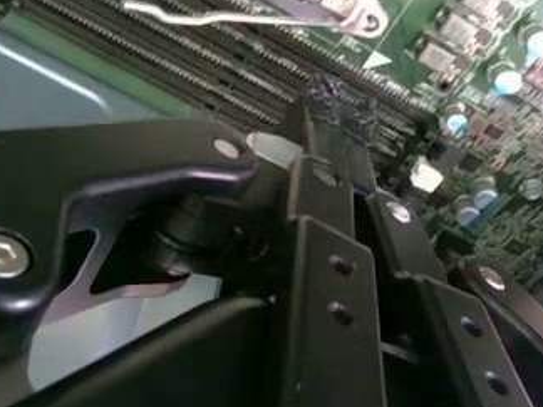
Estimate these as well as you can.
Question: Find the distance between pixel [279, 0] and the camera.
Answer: 19.8 cm

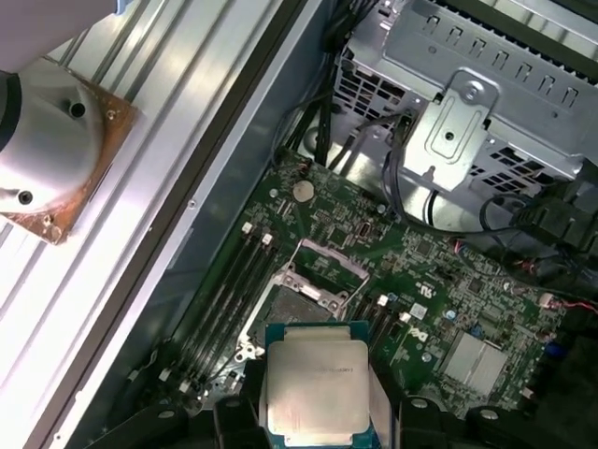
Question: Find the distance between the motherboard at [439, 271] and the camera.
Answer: 33.9 cm

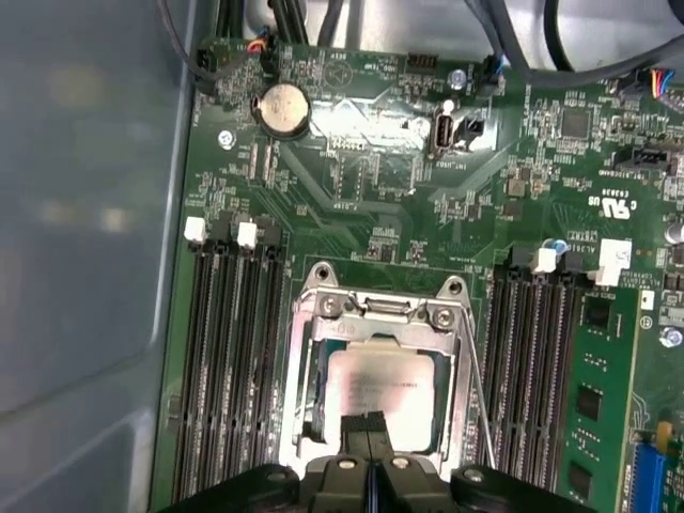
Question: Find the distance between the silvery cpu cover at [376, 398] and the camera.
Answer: 16.9 cm

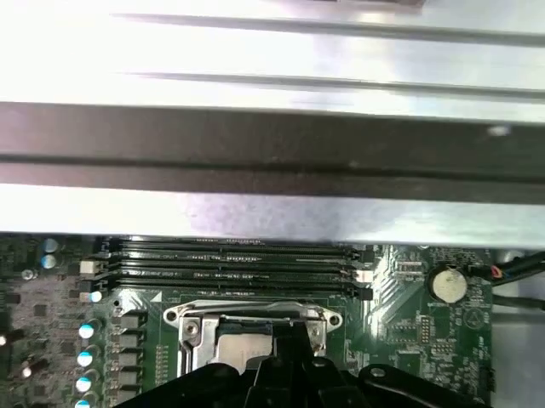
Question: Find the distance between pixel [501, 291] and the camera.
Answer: 21.7 cm

